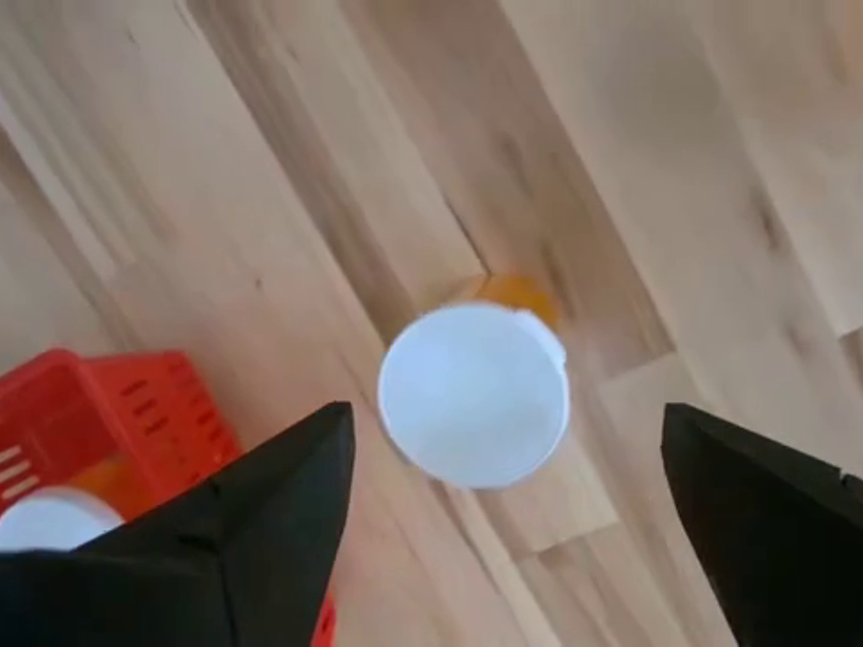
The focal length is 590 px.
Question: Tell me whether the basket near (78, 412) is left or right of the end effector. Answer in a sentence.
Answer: To line up with the basket, the gripper must shift left.

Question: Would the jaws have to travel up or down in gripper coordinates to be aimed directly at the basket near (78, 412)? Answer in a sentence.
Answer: In the gripper frame, the vertical direction toward the basket near (78, 412) is down.

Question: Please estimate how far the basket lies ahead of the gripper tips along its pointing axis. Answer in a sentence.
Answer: To be level with the basket, the gripper must still advance 0.112 m.

